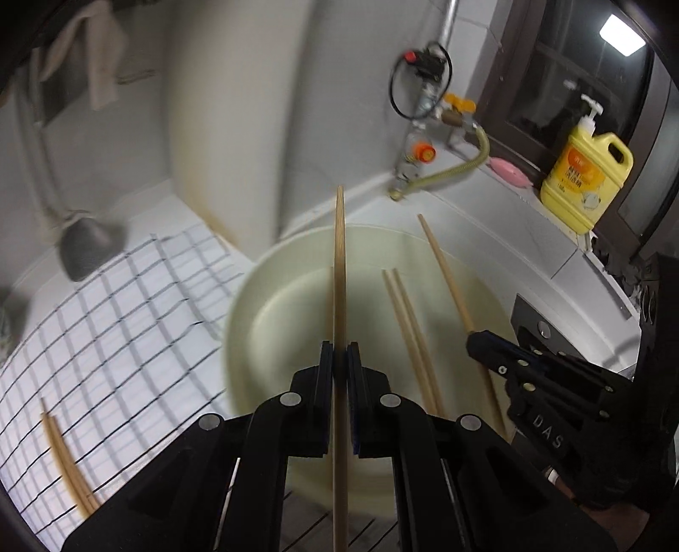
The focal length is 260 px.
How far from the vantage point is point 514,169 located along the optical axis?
38.6cm

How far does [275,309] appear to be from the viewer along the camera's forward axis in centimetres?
26.8

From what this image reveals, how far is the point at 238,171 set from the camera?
0.820 feet

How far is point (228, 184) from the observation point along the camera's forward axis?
273 millimetres

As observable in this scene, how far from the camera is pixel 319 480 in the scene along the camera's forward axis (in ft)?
0.558

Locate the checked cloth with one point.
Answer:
[106,319]

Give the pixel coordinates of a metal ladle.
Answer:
(85, 246)

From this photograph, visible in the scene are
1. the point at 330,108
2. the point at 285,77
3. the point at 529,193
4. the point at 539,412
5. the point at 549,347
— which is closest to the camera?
the point at 539,412

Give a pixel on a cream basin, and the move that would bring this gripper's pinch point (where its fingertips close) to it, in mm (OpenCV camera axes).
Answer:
[272,306], offset (-71, -11, 139)

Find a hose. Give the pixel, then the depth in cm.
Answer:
[450, 172], 39.0 cm

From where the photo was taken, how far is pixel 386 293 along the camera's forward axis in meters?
0.309

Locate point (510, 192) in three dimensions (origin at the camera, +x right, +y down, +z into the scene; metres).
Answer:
(0.308, -0.164, 0.374)

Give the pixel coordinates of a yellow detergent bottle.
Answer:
[586,178]

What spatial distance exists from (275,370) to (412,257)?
210 mm

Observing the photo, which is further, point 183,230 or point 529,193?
point 529,193

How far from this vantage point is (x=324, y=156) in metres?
0.301

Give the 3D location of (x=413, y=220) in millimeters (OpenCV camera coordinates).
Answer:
(141, -119, 469)

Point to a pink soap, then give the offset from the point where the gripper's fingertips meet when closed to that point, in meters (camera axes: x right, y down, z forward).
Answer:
(509, 170), offset (0.323, -0.249, 0.251)

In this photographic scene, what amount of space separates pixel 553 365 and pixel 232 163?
0.345 metres

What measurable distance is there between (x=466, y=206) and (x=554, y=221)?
18.2 centimetres

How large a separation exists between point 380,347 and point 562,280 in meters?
0.418

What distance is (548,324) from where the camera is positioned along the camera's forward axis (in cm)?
37.6

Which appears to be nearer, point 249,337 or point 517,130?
point 249,337
